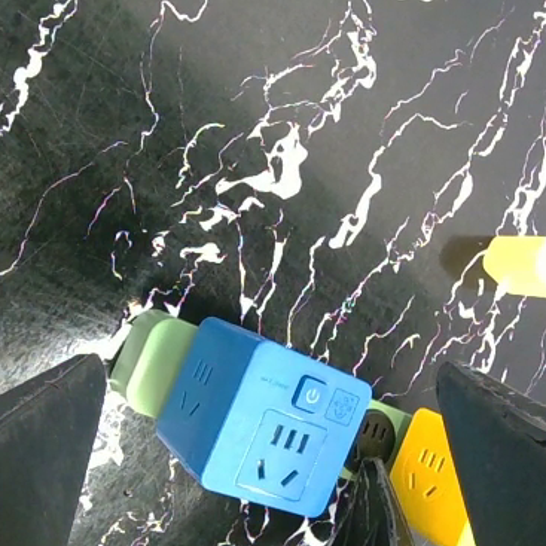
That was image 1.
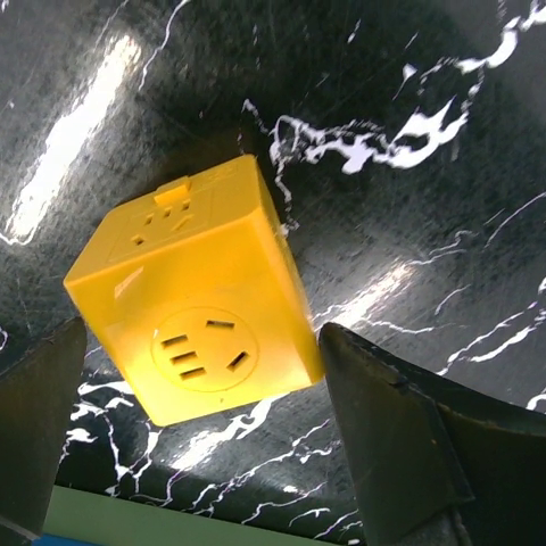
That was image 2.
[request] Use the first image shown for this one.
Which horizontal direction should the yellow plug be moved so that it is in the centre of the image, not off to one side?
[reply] left
